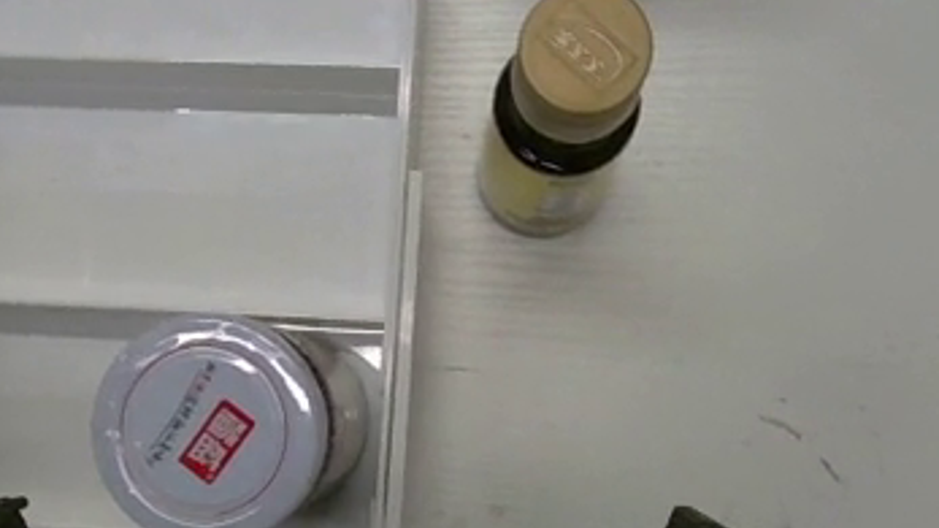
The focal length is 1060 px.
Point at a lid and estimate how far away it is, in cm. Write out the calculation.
Pixel: (212, 418)
Endpoints: (93, 431), (328, 431)
Apparent size = 328 - 93 = 235 px
Physical size ~ 6.2 cm
Depth = focal length * physical size / apparent size = 1060 * 6.2 / 235 = 28.0 cm
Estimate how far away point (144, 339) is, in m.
0.279
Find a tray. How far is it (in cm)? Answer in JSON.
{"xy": [25, 39], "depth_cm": 37.6}
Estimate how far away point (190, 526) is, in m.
0.277
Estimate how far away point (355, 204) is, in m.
0.367
